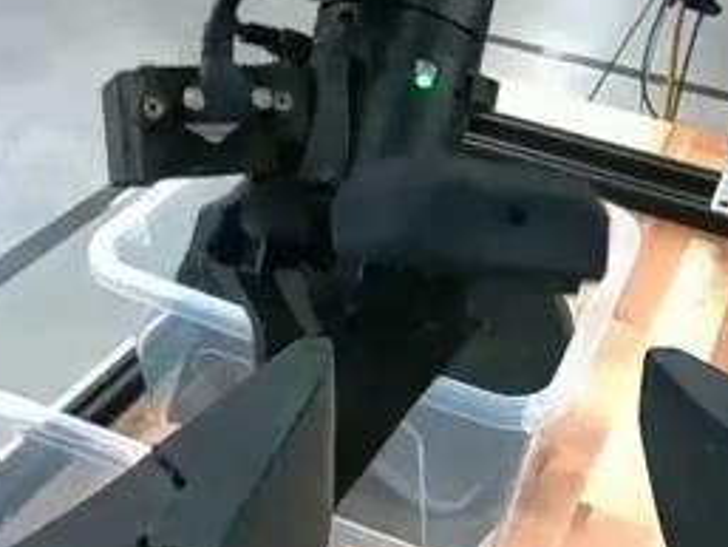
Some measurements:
From the lens, point (644,222) is about 819mm away.
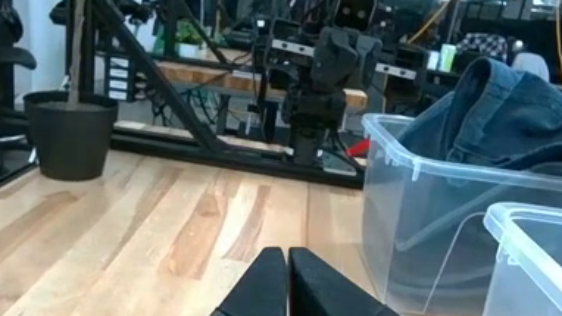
From the lens, point (200,227) is about 538mm away.
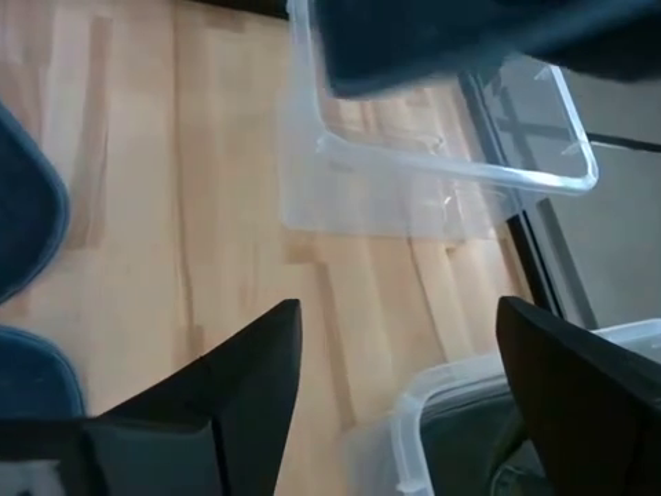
From the lens, point (97,24) is about 429mm away.
